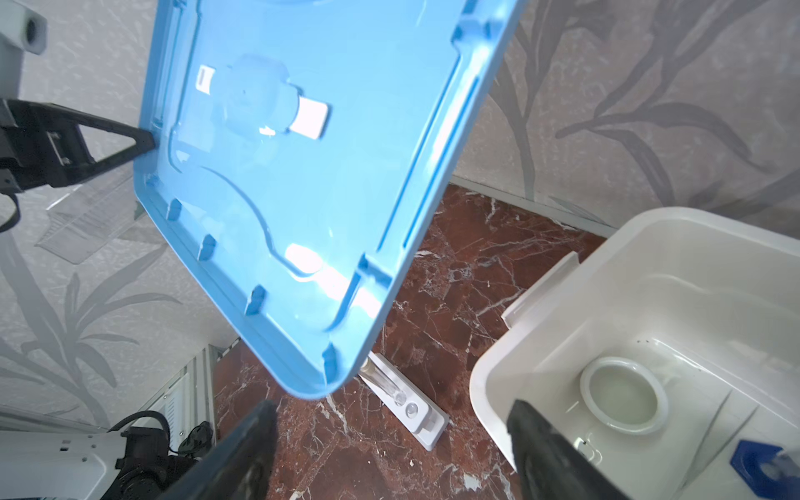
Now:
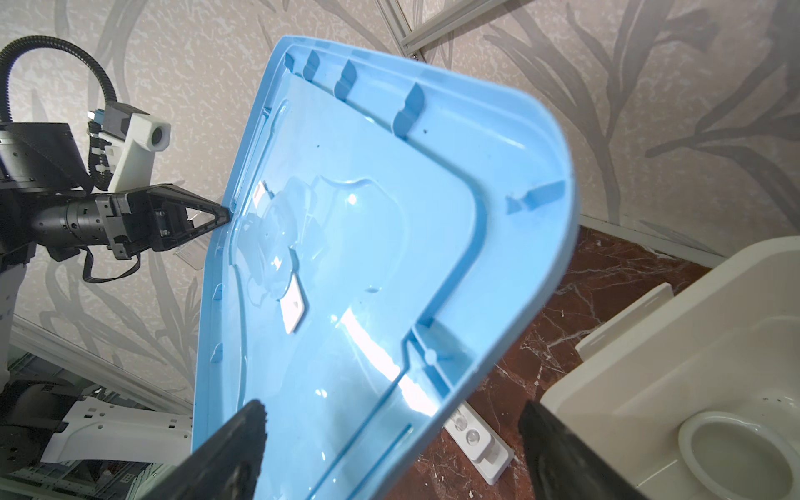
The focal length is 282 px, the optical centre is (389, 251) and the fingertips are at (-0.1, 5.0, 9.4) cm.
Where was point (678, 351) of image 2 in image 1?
[582, 311]
